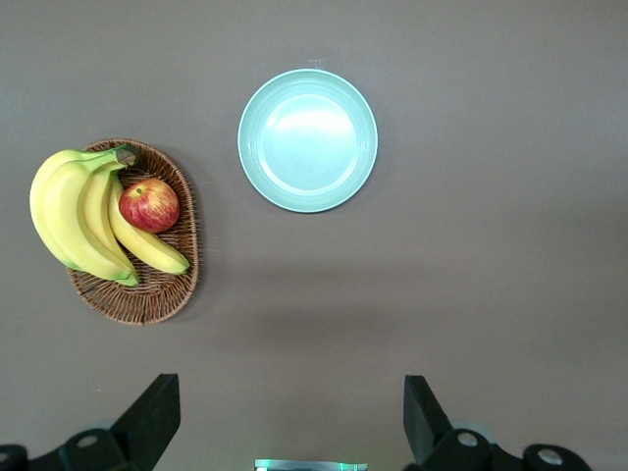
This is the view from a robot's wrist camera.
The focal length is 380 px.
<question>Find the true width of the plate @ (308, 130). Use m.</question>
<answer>Probably around 0.197 metres.</answer>
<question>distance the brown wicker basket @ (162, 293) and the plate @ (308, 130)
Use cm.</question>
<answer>Estimated: 33.7 centimetres.</answer>
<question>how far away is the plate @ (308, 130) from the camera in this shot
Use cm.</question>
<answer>Depth: 55.0 centimetres.</answer>
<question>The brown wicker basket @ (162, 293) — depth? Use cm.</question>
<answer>Maybe 59.1 centimetres.</answer>
